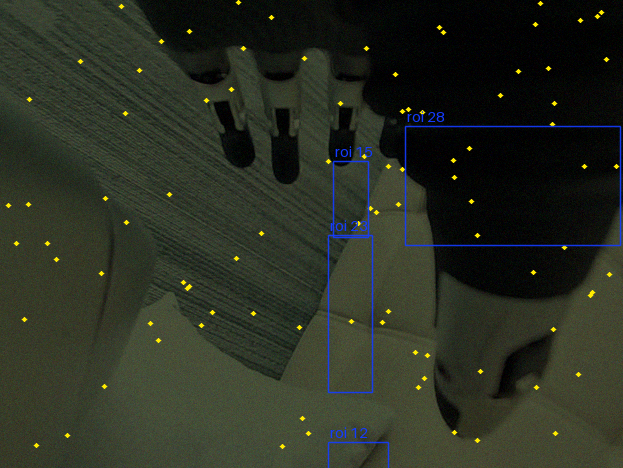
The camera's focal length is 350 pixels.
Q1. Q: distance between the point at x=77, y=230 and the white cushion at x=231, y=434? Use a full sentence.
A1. The Euclidean distance from the point at x=77, y=230 to the white cushion at x=231, y=434 measures 28.4 cm.

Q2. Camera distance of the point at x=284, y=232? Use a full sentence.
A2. Looking through the camera, the point at x=284, y=232 is about 66.5 cm away.

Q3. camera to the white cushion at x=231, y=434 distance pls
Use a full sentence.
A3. The distance from the camera to the white cushion at x=231, y=434 is 33.2 cm.

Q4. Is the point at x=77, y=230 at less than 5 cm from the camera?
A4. No.

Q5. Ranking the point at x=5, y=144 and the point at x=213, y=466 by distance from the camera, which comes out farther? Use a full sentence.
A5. Ranking the point at x=5, y=144 and the point at x=213, y=466 by depth, the farther comes out as the point at x=213, y=466.

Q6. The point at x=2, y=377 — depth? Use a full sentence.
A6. In camera coordinates, the point at x=2, y=377 has a depth of 10.7 cm.

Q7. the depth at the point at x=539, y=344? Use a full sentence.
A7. In this image, the depth of the point at x=539, y=344 is roughly 7.3 cm.

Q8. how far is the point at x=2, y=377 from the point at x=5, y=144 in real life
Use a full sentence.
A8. The direct distance between the point at x=5, y=144 and the point at x=2, y=377 works out to 7.0 cm.

